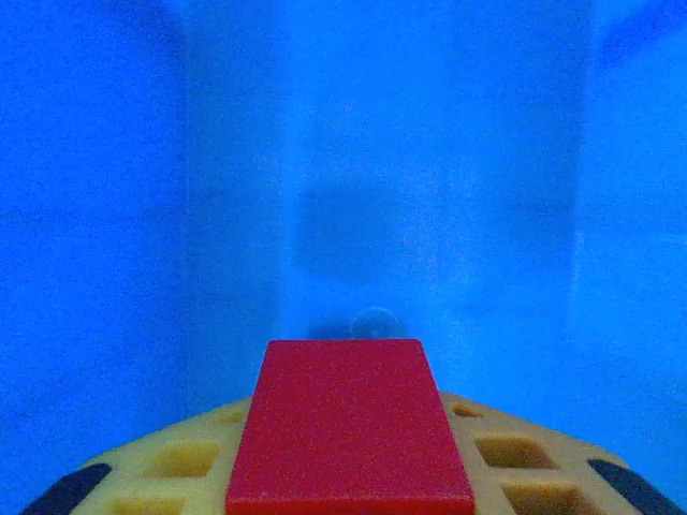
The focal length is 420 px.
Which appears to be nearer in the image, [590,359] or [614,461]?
[614,461]

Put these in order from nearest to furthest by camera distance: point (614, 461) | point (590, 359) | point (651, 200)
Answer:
point (614, 461), point (651, 200), point (590, 359)

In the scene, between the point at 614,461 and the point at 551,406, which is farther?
the point at 551,406

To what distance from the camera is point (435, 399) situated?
0.072 m

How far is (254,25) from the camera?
5.01 inches

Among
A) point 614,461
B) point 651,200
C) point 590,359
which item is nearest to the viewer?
point 614,461

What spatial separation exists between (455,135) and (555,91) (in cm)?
3.2

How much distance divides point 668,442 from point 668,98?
0.081m

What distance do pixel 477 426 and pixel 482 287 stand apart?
70 millimetres

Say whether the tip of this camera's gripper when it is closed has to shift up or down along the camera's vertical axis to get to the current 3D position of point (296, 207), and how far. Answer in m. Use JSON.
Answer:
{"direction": "up", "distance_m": 0.051}

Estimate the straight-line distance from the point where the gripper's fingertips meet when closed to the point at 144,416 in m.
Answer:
0.057

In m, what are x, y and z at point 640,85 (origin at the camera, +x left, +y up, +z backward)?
(-0.078, 0.045, -0.107)

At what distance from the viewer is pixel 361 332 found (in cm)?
13.8

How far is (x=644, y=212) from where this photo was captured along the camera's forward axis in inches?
4.12

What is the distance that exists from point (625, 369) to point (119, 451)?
12.0 cm

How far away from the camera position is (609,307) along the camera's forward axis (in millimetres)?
117

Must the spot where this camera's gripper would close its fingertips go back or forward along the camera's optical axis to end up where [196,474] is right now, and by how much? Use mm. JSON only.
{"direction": "back", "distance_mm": 22}

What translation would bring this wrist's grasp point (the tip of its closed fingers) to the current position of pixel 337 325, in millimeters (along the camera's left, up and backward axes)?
(2, 13, -45)

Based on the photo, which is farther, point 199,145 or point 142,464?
point 199,145

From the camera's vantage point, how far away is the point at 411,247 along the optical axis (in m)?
0.135

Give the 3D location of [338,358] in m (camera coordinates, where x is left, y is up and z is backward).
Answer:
(0.000, -0.020, -0.084)

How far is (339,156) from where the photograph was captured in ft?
0.430

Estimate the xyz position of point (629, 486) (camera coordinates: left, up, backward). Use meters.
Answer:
(-0.039, -0.030, -0.055)

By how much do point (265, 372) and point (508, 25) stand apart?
0.121 m

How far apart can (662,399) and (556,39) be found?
10.4 cm

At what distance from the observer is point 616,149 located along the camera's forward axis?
0.375 ft

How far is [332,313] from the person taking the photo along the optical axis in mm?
138
